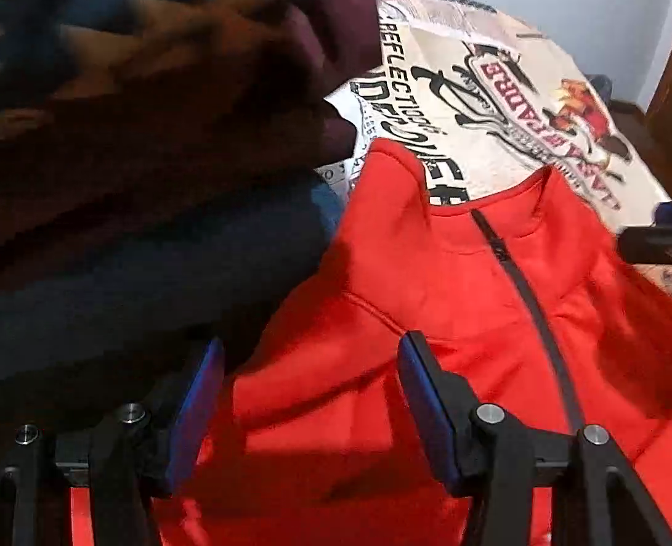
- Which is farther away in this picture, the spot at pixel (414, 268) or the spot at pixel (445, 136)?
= spot at pixel (445, 136)
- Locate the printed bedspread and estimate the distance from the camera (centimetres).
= (514, 94), 39.5 cm
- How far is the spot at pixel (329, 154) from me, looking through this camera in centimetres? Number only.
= 13.0
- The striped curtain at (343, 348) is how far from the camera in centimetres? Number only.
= Not in the image.
